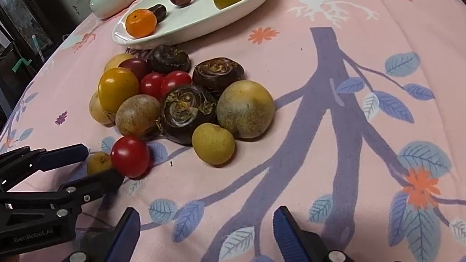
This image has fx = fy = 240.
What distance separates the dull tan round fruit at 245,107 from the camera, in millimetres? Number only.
146
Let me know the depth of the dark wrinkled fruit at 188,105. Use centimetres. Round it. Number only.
17
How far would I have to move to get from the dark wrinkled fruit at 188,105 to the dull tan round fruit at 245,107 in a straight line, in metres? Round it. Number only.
0.04
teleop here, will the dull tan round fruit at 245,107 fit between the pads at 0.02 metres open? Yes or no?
no
